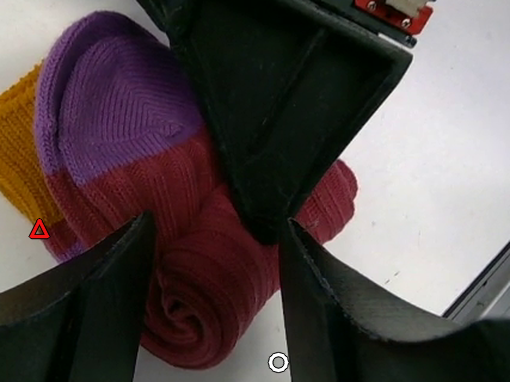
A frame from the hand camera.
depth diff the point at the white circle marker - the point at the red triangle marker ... 47 mm
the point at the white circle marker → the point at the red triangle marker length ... 109 mm
